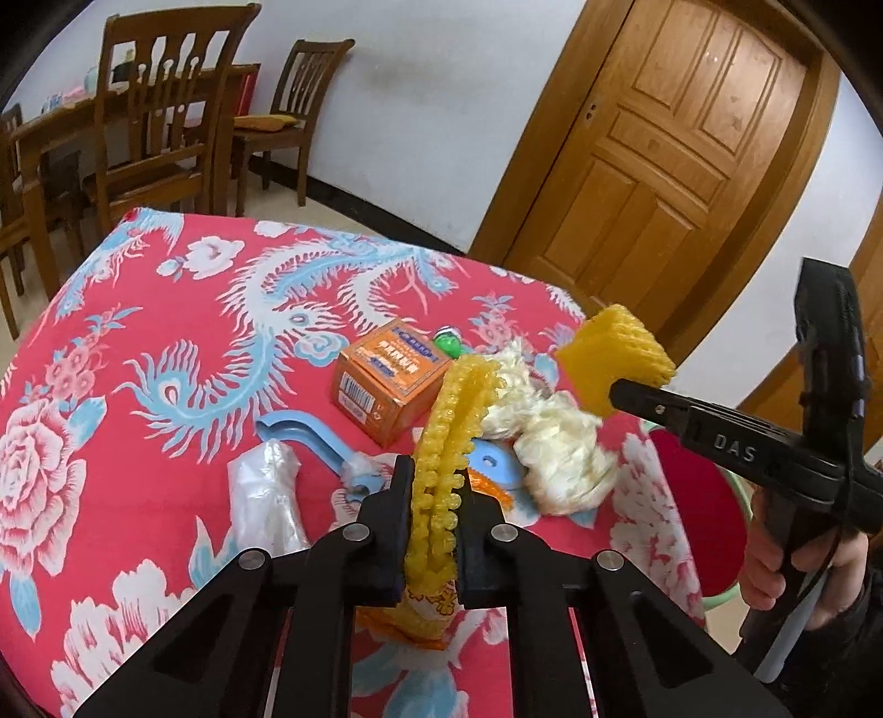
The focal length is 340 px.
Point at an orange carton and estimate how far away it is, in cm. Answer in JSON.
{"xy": [387, 381], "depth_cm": 16.4}
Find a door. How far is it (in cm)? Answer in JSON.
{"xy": [674, 144], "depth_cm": 85.1}
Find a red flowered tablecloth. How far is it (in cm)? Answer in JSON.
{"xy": [166, 343], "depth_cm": 17.9}
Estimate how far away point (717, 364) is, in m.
1.009
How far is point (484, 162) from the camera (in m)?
1.116
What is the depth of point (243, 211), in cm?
124.2
